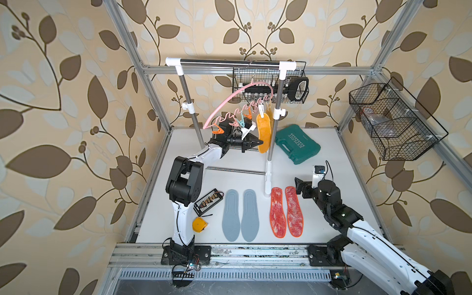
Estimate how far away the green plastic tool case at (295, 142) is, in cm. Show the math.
Real span ≈ 18.8 cm
Opposite edges: (284, 151), (306, 132)
Span in pixels = √((306 - 284)² + (151 - 132)²) = 29 px
Focal length ≈ 180 px
Depth = focal length × real span / span in pixels = 180 × 18.8 / 29 = 116.7 cm
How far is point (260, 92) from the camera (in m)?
0.862
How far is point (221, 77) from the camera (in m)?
0.979
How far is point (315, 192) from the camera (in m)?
0.704
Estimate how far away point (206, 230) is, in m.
0.824
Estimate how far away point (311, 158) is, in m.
1.063
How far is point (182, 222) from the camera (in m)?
0.602
